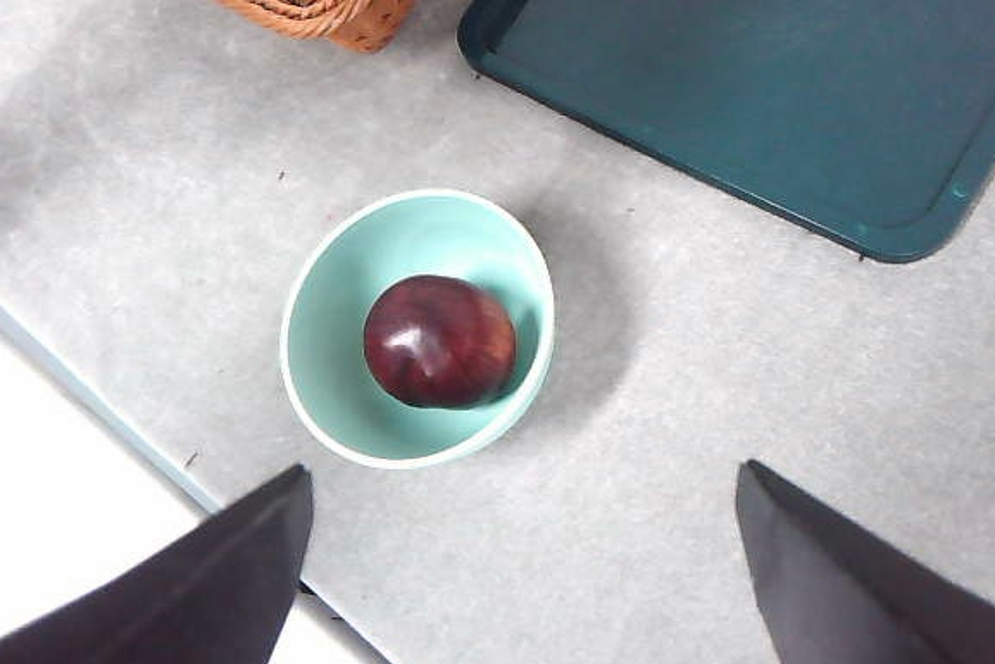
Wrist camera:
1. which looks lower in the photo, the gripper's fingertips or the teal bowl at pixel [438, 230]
the gripper's fingertips
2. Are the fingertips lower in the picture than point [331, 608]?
no
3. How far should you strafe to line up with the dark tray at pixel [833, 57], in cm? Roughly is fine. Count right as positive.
14
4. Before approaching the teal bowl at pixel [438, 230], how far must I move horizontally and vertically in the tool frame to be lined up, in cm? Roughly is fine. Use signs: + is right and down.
[-4, 3]
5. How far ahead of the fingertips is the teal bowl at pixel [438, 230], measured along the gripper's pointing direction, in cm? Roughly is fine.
24
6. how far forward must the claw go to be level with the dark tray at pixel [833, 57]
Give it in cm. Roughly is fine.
28
